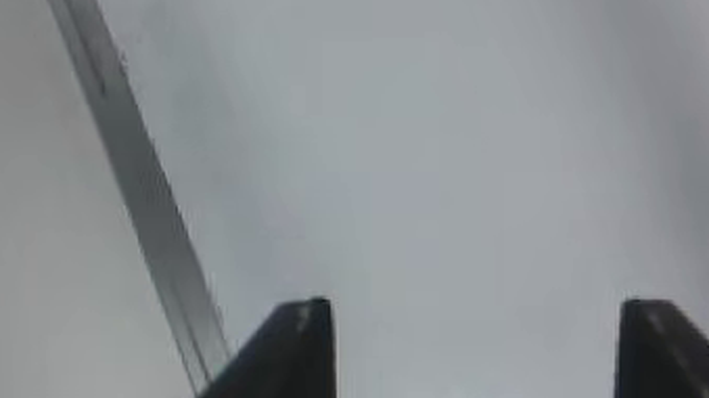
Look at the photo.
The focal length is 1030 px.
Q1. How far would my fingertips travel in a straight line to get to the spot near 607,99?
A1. Measured at the fingertips, my distance to the spot near 607,99 is 35.9 cm.

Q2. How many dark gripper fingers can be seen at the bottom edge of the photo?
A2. Two

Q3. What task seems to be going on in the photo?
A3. No clear task can be made out, as the camera just faces a pale, mostly bare surface with nothing being held in view.

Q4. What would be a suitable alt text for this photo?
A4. A blurry close view of a pale, smooth surface with a grey strip running diagonally along the left side.

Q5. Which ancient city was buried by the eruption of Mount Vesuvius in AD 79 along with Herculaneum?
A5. Pompeii was buried by the eruption along with Herculaneum.

